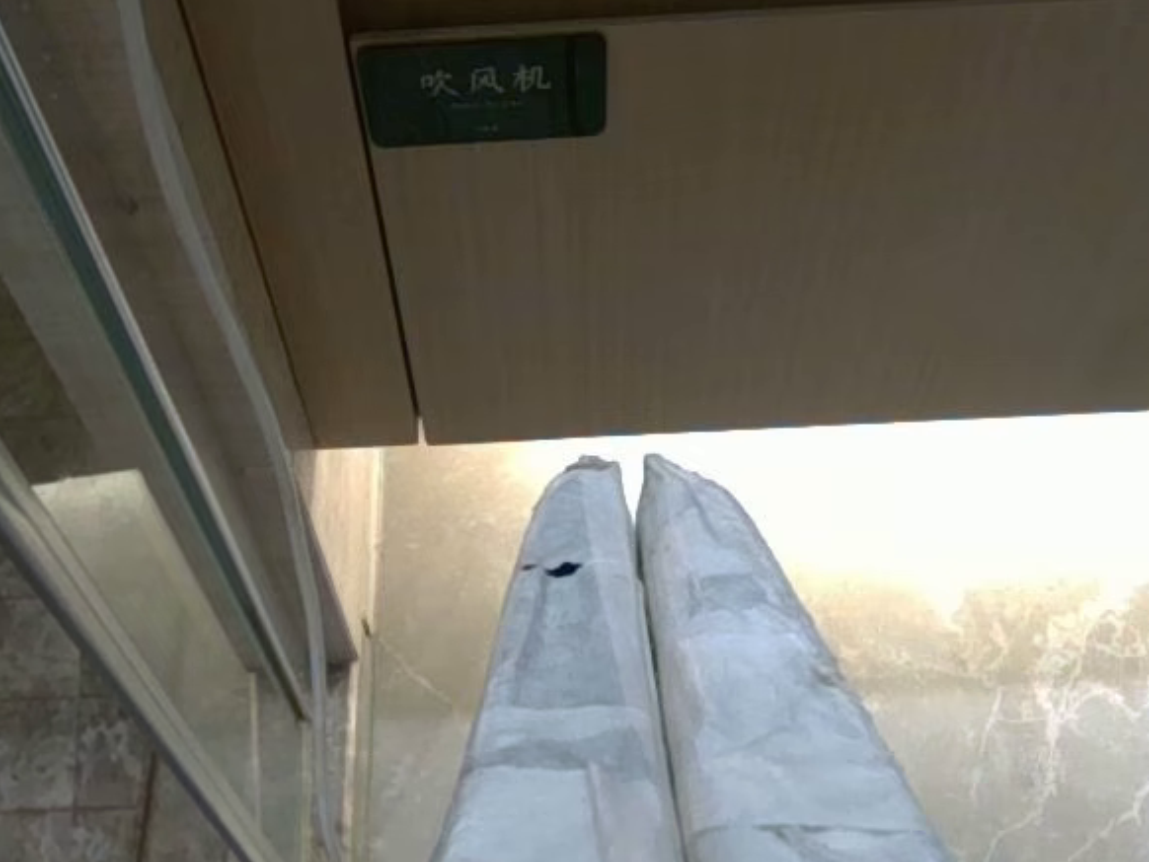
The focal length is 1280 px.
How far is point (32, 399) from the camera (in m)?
0.375
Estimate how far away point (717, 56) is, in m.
0.458
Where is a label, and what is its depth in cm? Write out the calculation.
Pixel: (478, 87)
Edges: (358, 95), (607, 85)
Size in pixels = √((607 − 358)² + (95 − 85)²) = 249 px
True size ≈ 9.0 cm
Distance = focal length × true size / size in pixels = 1280 × 9.0 / 249 = 46.3 cm
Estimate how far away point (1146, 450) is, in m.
0.759
